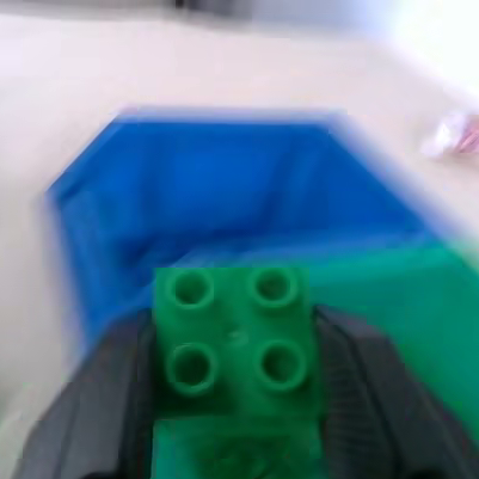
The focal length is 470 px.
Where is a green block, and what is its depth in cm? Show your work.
Pixel: (233, 325)
Endpoints: (236, 267), (238, 413)
Apparent span = √((238 − 236)² + (413 − 267)²) = 146 px
Actual span ≈ 2.8 cm
Depth = focal length × actual span ÷ apparent span = 470 × 2.8 ÷ 146 = 9.0 cm
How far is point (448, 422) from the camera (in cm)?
5.9
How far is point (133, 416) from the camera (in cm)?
6.4
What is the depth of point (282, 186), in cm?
30.2
